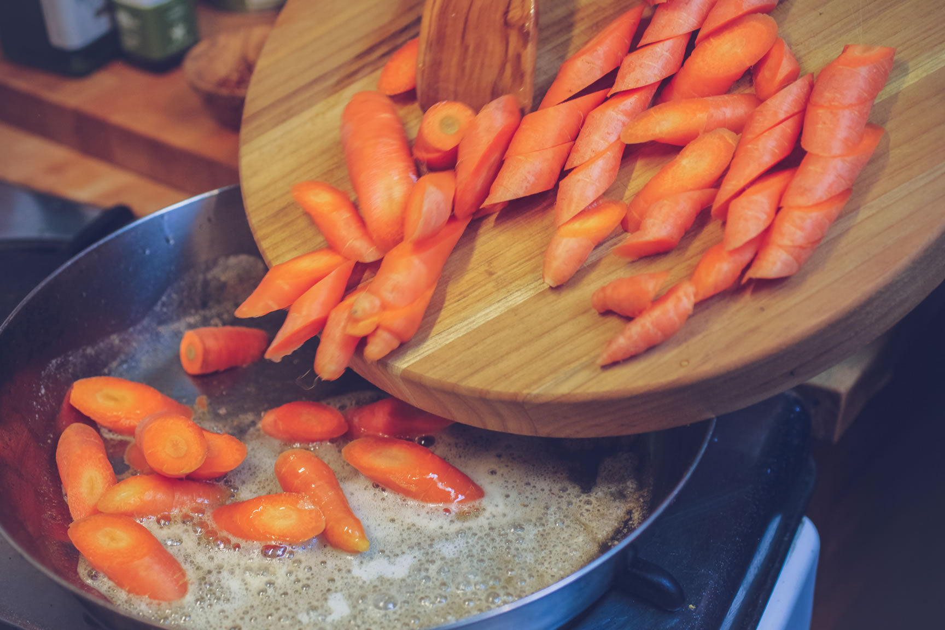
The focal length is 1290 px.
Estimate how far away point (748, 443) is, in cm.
60.3
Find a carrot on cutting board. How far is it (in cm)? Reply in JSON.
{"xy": [377, 163], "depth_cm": 55.9}
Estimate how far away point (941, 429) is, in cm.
65.4
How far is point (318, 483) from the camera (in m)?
0.56
